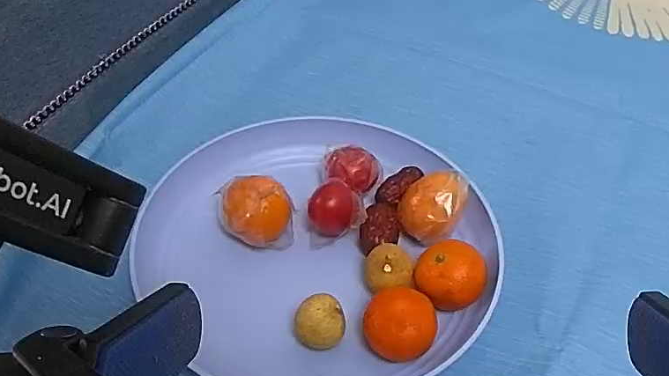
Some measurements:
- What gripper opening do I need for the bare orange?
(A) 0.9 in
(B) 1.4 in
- (B)
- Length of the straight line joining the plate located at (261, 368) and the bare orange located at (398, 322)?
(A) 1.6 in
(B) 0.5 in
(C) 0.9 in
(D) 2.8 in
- (D)
